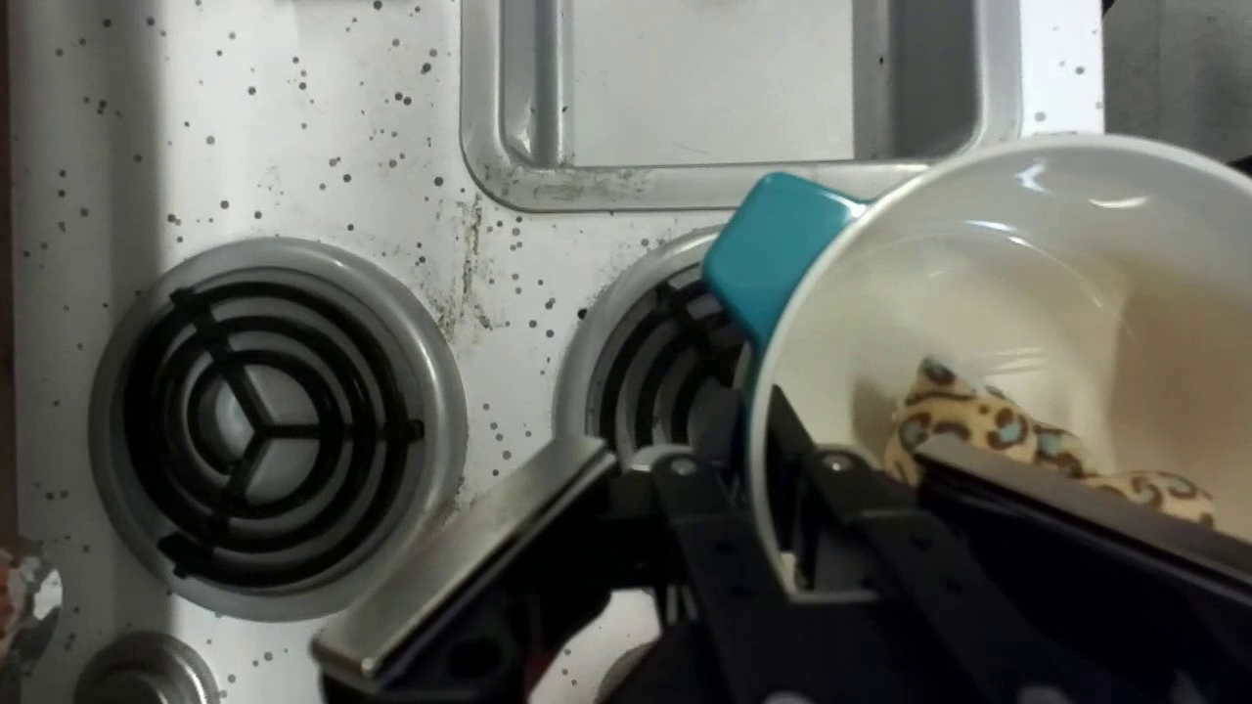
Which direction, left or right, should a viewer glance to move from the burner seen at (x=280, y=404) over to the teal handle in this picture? Right
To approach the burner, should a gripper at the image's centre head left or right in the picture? Left
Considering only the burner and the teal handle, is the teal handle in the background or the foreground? The foreground
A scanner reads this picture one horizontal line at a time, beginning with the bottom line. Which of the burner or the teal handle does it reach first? The burner
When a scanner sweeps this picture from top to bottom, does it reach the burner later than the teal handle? Yes
